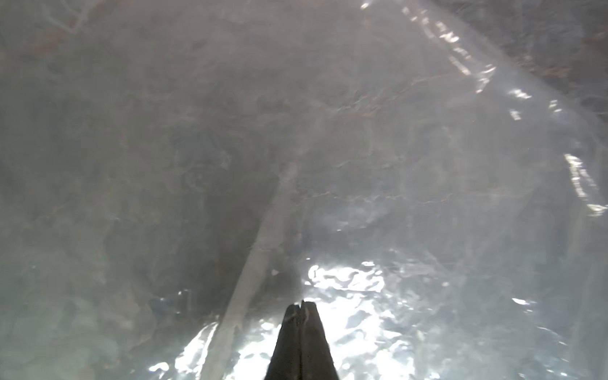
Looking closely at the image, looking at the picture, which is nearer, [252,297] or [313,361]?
[313,361]

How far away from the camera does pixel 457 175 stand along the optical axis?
12.2 cm

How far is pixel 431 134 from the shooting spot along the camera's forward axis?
0.119m

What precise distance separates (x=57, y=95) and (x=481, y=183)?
0.621 feet

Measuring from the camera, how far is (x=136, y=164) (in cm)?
9.7

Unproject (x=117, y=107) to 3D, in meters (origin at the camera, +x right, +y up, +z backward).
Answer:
(-0.074, 0.031, -0.095)

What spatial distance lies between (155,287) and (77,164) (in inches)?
2.14

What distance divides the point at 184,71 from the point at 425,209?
0.406 feet

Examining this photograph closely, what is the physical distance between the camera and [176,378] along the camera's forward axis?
0.103 meters

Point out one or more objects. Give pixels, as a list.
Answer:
- clear film (368, 162)

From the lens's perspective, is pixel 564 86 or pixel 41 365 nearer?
pixel 41 365

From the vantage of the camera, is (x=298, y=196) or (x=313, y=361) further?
(x=298, y=196)

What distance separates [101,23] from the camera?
3.66 inches

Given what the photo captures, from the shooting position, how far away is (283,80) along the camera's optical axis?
0.106 metres

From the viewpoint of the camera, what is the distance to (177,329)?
102mm

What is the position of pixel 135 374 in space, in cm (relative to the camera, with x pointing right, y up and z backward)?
(-6.8, -7.0, -10.0)

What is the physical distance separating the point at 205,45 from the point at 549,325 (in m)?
0.216

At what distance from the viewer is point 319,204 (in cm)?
11.1
